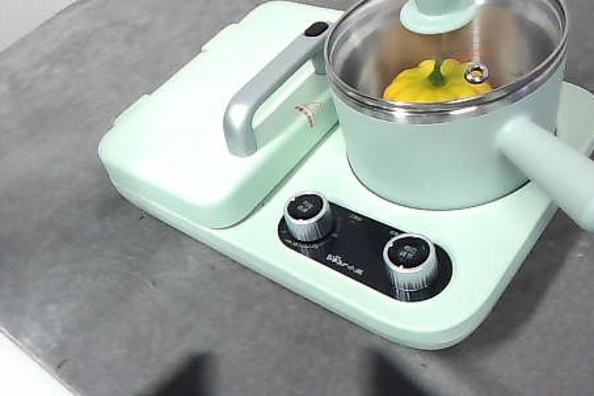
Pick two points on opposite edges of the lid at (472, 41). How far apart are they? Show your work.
Physical size: about 15.1 cm
Edges: (328, 41), (564, 41)
Apparent size = 564 - 328 = 236 px
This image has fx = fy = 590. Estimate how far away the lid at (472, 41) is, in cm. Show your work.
Distance = focal length * physical size / apparent size = 590 * 15.1 / 236 = 37.8 cm
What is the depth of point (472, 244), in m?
0.39
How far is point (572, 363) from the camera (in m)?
0.38
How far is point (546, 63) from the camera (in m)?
0.35
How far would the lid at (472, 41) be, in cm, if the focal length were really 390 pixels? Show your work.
Distance = focal length * physical size / apparent size = 390 * 15.1 / 236 = 25.0 cm
